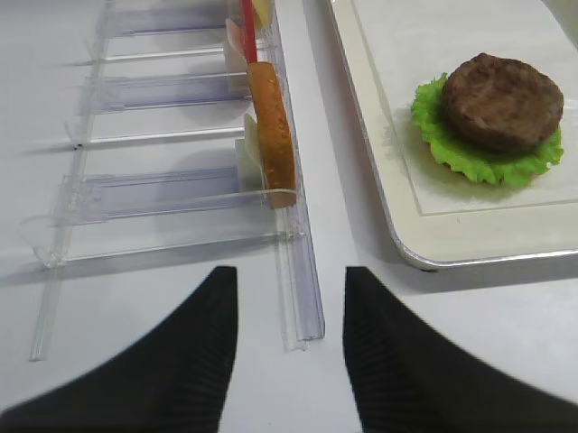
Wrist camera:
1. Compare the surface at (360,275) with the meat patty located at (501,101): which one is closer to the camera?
the surface at (360,275)
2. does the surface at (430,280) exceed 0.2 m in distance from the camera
yes
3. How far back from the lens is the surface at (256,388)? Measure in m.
0.265 m
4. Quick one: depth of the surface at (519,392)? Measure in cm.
6.2 cm
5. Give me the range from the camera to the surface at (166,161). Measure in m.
0.362 m
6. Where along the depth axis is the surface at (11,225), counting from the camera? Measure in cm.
32.9 cm
